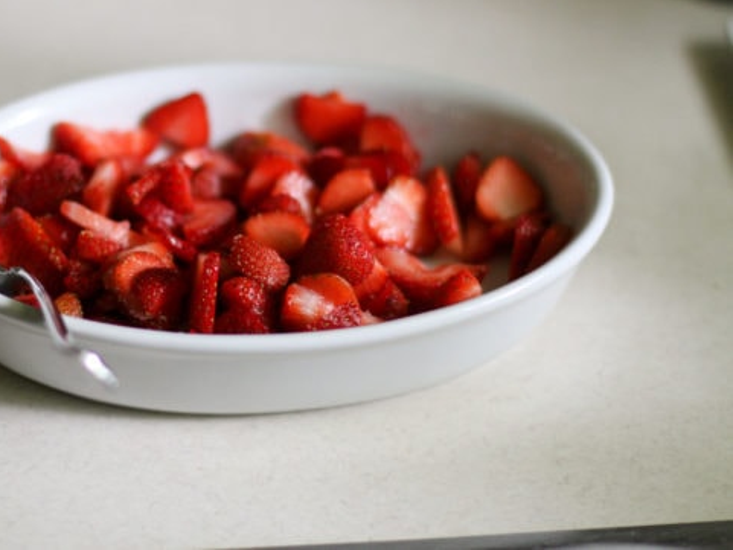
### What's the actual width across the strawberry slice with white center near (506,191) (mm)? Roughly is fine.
~26 millimeters

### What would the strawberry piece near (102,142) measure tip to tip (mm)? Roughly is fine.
~44 millimeters

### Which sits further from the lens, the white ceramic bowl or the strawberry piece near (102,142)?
the strawberry piece

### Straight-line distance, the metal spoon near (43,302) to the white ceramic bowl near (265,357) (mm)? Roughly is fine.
~80 millimeters

